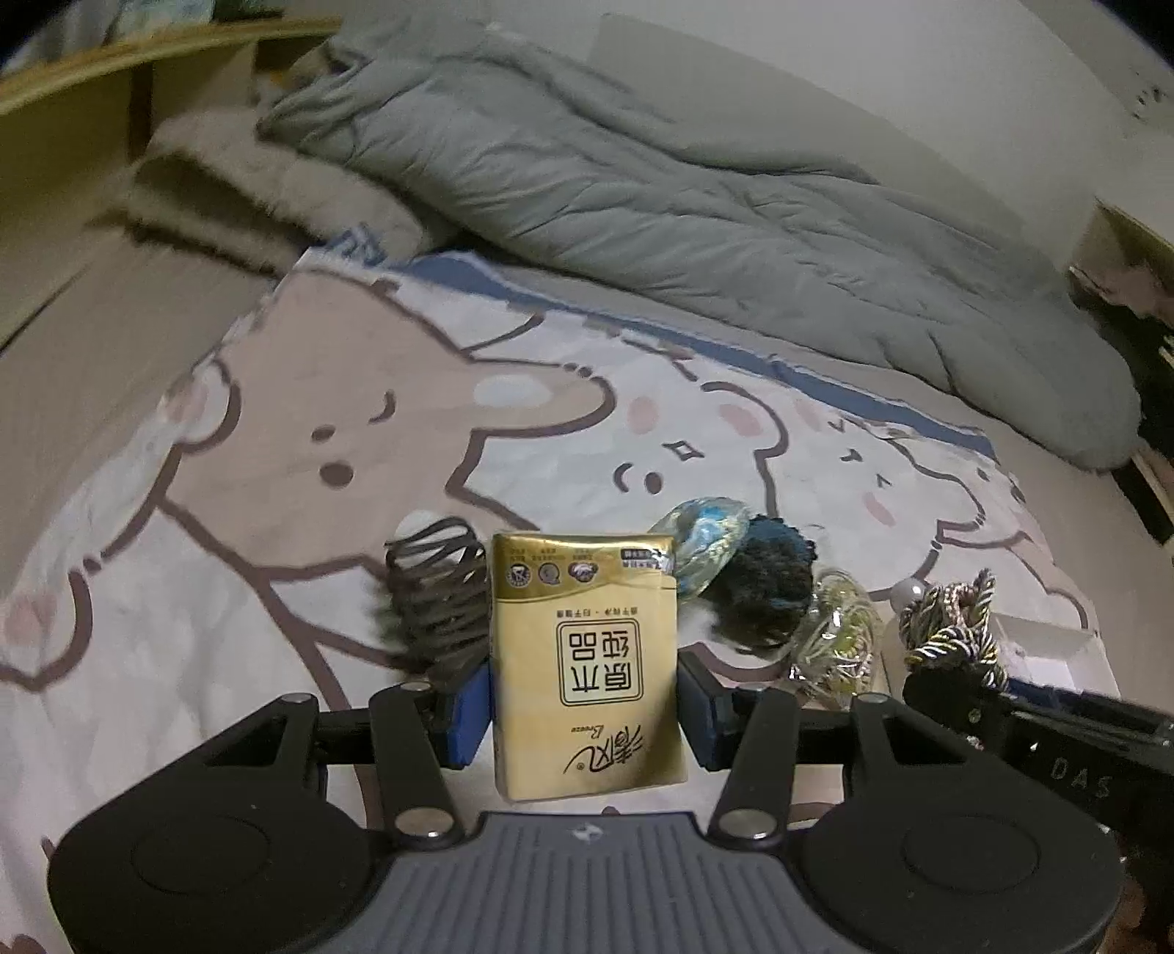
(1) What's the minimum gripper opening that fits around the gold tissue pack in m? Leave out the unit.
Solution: 0.046
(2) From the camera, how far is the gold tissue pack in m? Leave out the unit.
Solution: 0.134
